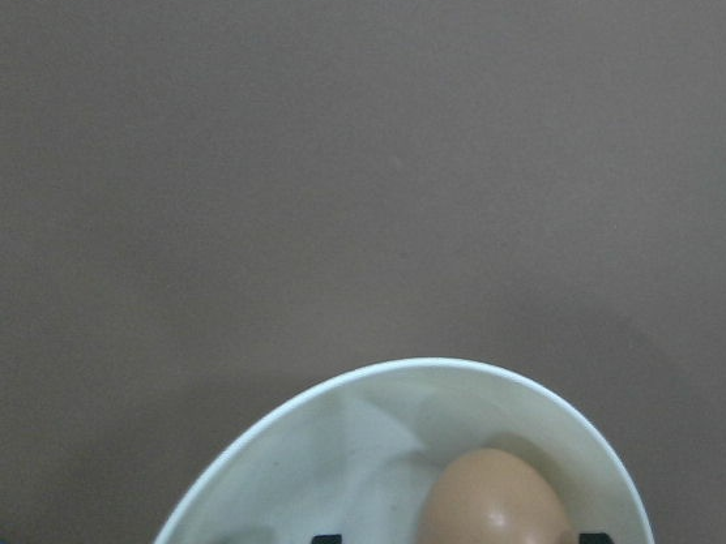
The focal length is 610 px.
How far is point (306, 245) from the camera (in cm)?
17.7
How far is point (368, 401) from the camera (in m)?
0.175
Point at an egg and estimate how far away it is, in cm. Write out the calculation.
Position in the image: (489, 497)
Opposite edges: (428, 496), (556, 496)
Span in the image = 556 - 428 = 128 px
Physical span ≈ 3.2 cm
Distance from the camera = focal length * physical span / span in the image = 610 * 3.2 / 128 = 15.2 cm
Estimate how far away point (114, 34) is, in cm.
16.5
